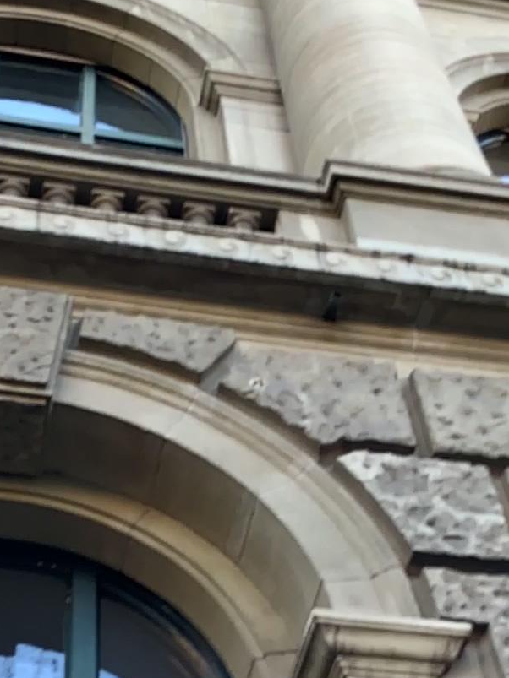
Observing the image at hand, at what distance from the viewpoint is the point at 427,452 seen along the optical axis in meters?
4.23

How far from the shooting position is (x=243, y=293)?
4788 mm

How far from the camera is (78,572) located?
4392 millimetres

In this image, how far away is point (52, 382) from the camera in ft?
13.8

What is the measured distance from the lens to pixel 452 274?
15.9 ft

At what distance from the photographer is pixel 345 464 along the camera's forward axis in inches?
162

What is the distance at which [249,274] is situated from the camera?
4.82m

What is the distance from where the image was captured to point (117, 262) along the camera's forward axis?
186 inches
